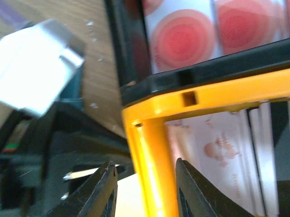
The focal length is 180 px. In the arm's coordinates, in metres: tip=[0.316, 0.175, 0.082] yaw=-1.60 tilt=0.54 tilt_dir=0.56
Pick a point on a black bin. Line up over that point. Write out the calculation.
Black bin: at (124, 54)
Going straight down, the gripper lands at: (163, 151)
Offset right in the picture ≈ -0.024 m
Offset up in the picture ≈ 0.071 m
Picture right, in the arm's axes = (cos(yaw), sin(yaw)) = (cos(-1.60), sin(-1.60)) = (-0.029, -1.000)
Picture up, in the arm's axes = (-sin(yaw), cos(yaw)) = (1.000, -0.029)
Move = offset right × picture right + offset up × picture up = -0.024 × (-0.029, -1.000) + 0.071 × (1.000, -0.029) = (0.072, 0.022) m
Target = tip + move = (0.316, 0.175) + (0.072, 0.022) = (0.388, 0.197) m
Length of the move = √(0.072² + 0.022²) = 0.075 m
Lined up to begin with (within 0.02 m)? 0.075 ≥ 0.02, so no
